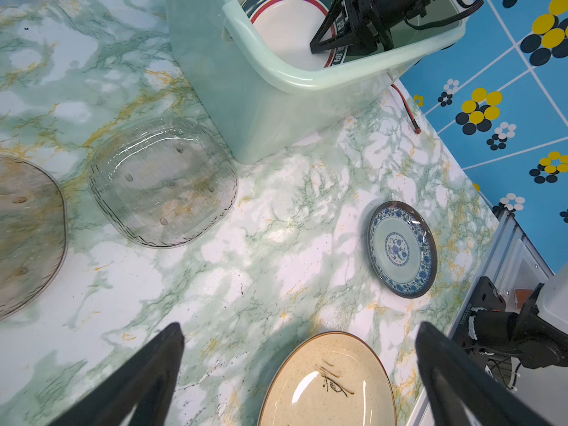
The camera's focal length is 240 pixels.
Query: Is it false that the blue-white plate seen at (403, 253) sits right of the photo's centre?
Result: No.
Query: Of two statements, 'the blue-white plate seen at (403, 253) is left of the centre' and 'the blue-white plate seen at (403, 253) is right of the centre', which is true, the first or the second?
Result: The second.
